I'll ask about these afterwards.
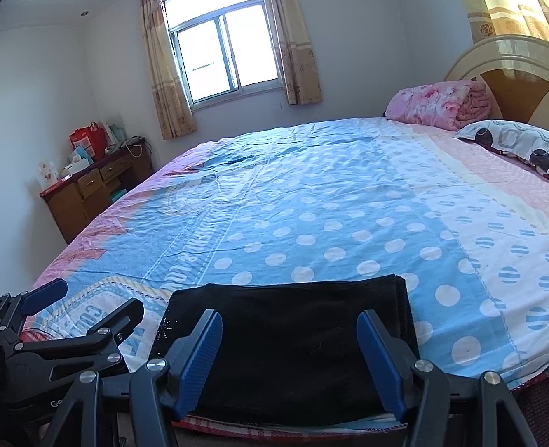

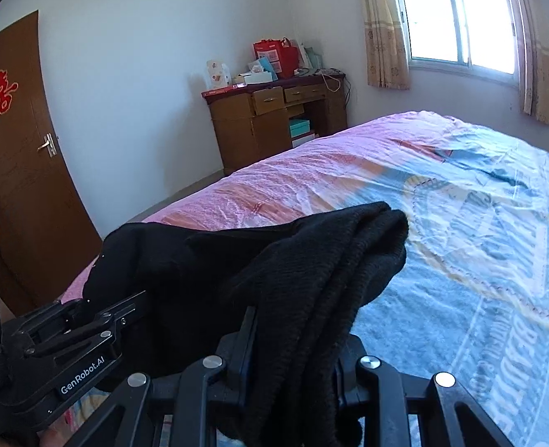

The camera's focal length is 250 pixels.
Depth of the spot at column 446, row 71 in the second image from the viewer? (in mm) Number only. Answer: 1360
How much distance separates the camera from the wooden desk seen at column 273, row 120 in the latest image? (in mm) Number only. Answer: 1688
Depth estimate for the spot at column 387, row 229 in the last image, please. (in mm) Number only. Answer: 110
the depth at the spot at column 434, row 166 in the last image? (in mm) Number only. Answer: 468
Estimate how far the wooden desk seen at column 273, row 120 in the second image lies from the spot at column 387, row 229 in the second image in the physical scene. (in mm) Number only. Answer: 1739
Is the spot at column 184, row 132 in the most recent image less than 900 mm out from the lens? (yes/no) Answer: no
